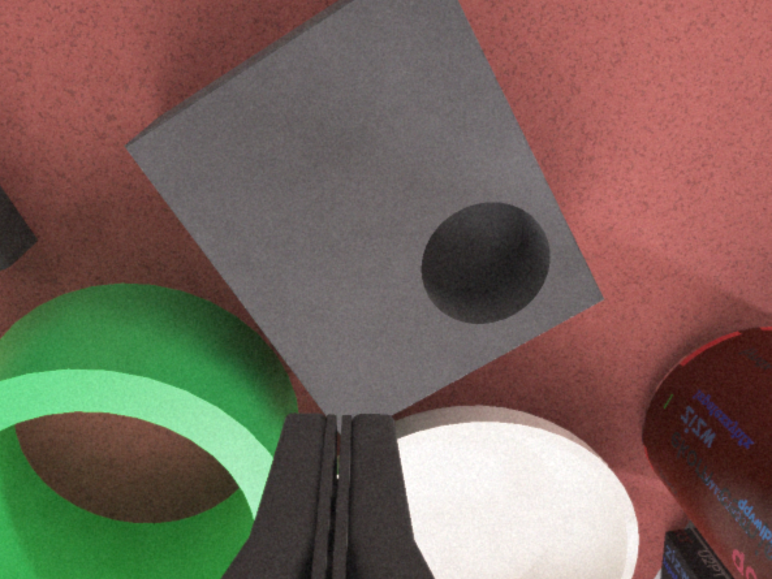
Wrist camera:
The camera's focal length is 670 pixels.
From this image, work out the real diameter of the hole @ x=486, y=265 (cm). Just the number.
3
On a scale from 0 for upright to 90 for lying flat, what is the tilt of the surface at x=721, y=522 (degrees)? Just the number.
0
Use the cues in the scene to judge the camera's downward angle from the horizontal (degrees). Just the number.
65
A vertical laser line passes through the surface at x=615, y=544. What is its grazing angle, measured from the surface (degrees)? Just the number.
11
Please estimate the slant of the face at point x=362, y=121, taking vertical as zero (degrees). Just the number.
90
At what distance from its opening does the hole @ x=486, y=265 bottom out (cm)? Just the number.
2
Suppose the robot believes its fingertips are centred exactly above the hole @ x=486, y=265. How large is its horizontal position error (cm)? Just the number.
4
